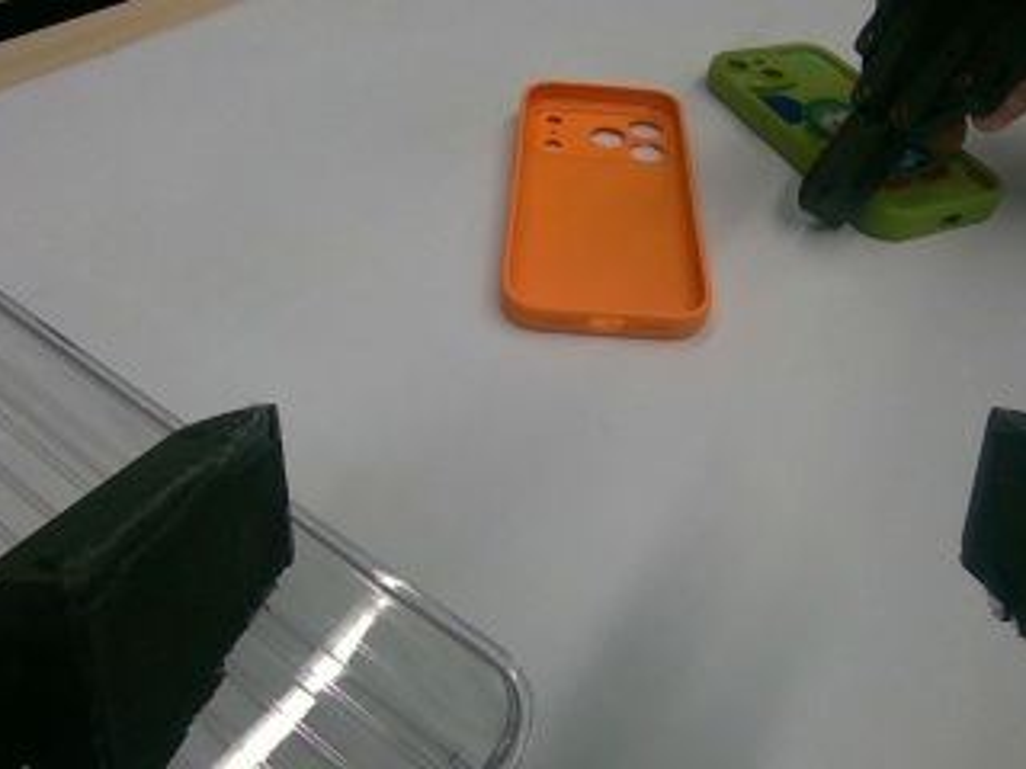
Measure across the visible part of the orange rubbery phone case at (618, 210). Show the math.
Real size ~ 7.6 cm
Endpoints: (510, 203), (696, 216)
Size in the image = sqrt((696 - 510)**2 + (216 - 203)**2) = 186 px
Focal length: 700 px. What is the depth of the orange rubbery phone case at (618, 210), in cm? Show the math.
Distance = focal length * real size / size in the image = 700 * 7.6 / 186 = 28.6 cm
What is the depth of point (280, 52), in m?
0.359
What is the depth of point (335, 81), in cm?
34.5
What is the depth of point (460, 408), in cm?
22.0
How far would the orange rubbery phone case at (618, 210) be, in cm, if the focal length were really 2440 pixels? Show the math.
Distance = focal length * real size / size in the image = 2440 * 7.6 / 186 = 99.7 cm
